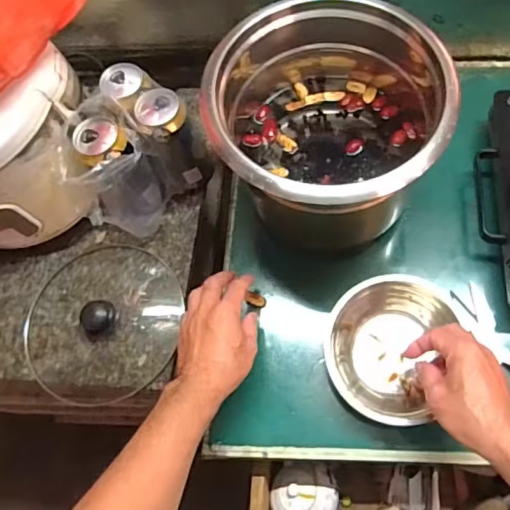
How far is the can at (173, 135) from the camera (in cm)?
67.5
